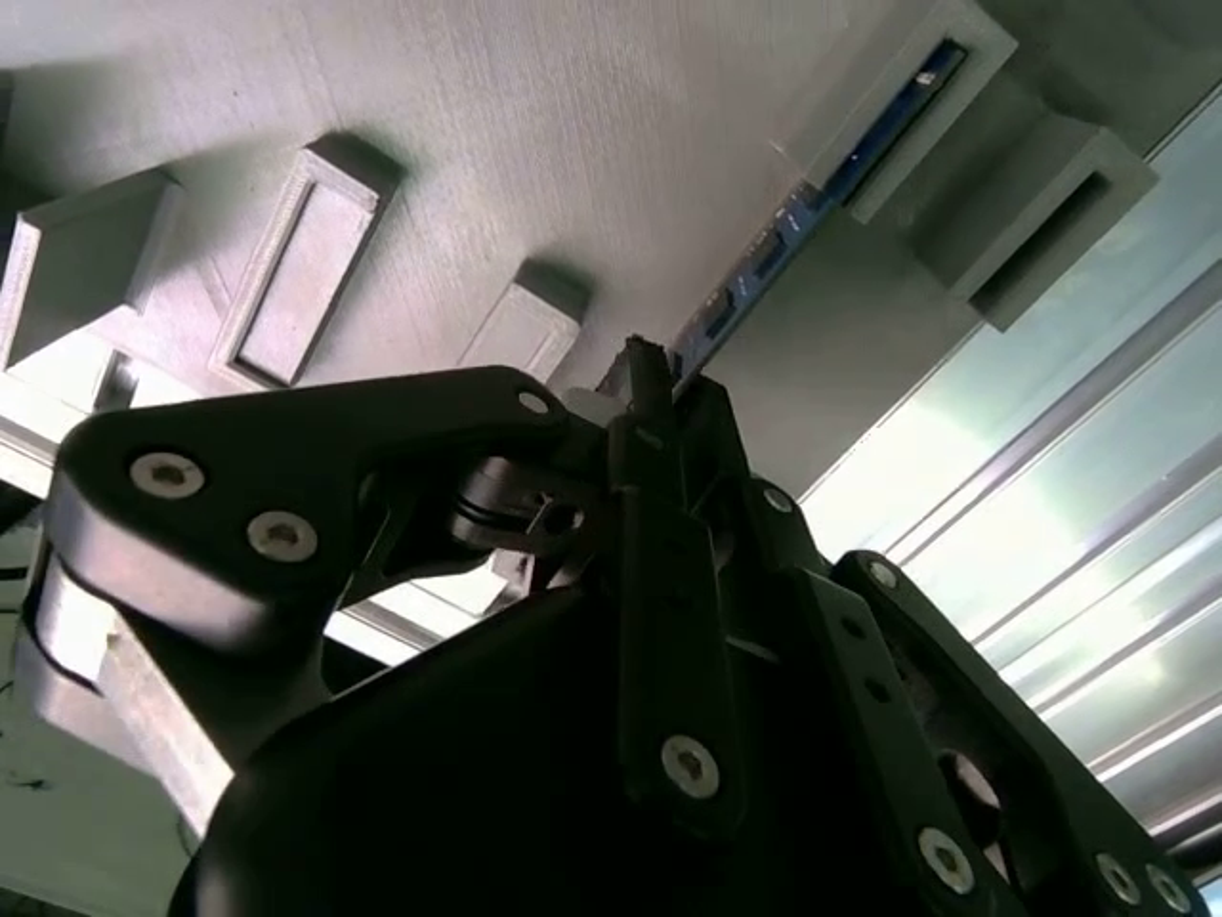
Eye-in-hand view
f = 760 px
Question: How long is the grey holder block at pixel (337, 191) at its longest point? Give it in cm.
Answer: about 5.9 centimetres

Question: Range to the grey holder block at pixel (337, 191)? Give it in cm.
Answer: about 14.6 centimetres

